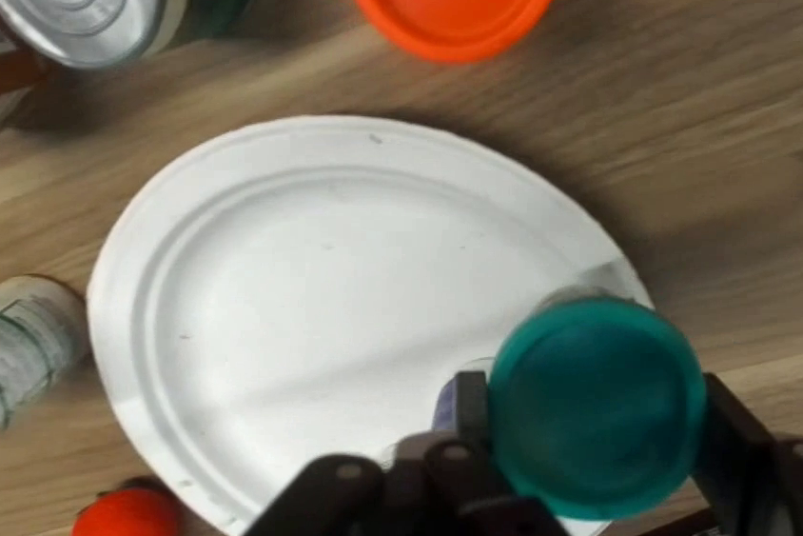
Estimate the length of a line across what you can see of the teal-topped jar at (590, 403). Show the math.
Physical size ≈ 5.2 cm
Endpoints: (515, 328), (677, 490)
Size in the image = √((677 - 515)² + (490 - 328)²) = 229 px
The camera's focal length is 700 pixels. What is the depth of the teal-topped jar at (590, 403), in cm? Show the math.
Distance = focal length · physical size / size in the image = 700 · 5.2 / 229 = 15.9 cm
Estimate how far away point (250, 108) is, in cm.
23.7
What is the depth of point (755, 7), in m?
0.203
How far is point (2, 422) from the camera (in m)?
0.241
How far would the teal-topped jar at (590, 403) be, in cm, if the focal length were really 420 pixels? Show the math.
Distance = focal length · physical size / size in the image = 420 · 5.2 / 229 = 9.5 cm
